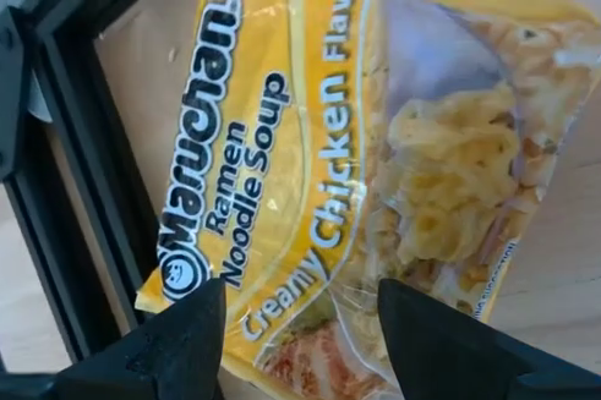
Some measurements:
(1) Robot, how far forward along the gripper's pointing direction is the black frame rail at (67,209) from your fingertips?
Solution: approximately 8.5 cm
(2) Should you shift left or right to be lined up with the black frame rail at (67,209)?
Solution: left
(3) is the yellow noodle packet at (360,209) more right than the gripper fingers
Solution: yes
